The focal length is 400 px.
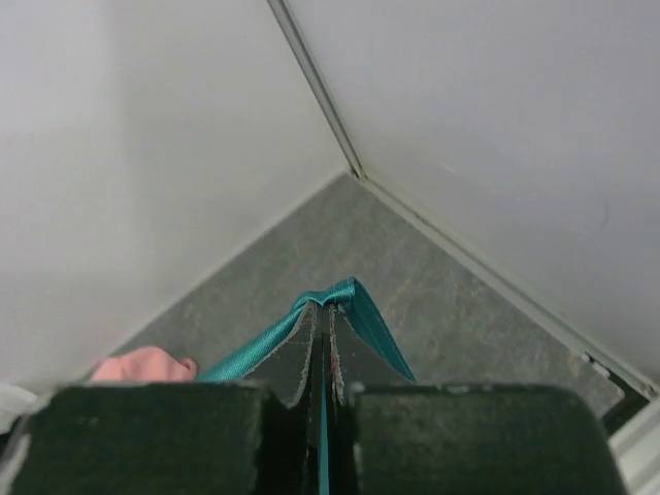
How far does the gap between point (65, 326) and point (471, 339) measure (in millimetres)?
831

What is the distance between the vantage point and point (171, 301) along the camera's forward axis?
0.962 meters

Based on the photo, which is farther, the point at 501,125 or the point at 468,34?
the point at 501,125

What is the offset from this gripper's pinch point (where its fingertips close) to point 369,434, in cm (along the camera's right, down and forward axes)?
(0.5, -0.6, -11.7)

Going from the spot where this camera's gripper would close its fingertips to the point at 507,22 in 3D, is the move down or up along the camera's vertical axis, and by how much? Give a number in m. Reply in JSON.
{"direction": "up", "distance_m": 0.215}

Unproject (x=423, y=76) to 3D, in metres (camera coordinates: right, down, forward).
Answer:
(0.121, -0.217, 0.507)

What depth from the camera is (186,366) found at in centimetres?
80.1

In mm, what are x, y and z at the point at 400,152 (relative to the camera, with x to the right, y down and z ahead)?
(133, -176, 735)

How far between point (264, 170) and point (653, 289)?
71.9 cm

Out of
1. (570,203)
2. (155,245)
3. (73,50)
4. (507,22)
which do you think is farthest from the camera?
(155,245)

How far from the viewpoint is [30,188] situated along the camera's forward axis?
0.699 m

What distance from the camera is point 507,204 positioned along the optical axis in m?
0.540

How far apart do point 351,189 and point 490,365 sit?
19.84 inches

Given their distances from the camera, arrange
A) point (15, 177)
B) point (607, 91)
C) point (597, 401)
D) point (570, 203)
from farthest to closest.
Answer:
1. point (15, 177)
2. point (597, 401)
3. point (570, 203)
4. point (607, 91)

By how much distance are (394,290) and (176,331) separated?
0.501 meters

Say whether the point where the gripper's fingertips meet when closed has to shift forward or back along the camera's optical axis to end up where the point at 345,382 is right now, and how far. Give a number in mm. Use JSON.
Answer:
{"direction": "back", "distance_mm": 75}

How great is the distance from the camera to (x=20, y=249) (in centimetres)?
74.3

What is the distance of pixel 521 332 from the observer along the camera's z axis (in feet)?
1.961

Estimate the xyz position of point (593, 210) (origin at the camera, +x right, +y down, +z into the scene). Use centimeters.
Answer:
(27.1, -3.8, 40.7)

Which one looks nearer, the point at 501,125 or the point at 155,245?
the point at 501,125

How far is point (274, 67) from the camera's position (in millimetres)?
793

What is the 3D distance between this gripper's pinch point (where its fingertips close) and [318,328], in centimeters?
4.0

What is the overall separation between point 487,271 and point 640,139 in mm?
389

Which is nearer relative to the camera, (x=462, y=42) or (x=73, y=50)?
(x=462, y=42)

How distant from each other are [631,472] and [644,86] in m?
0.428

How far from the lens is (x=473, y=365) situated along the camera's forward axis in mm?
598

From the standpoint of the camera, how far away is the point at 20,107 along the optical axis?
63.3cm
